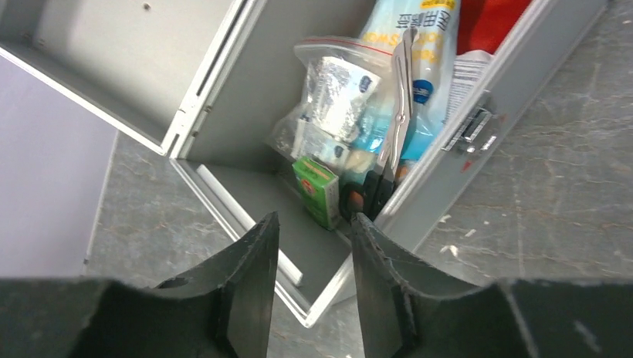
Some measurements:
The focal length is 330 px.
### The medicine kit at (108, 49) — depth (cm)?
26.8 centimetres.

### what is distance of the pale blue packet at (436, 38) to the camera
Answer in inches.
8.5 inches.

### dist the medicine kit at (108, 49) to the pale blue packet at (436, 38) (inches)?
9.9 inches.

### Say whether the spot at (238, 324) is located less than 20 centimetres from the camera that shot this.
Yep.

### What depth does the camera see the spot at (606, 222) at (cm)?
20.0 centimetres.

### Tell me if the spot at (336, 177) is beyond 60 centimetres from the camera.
Nope.

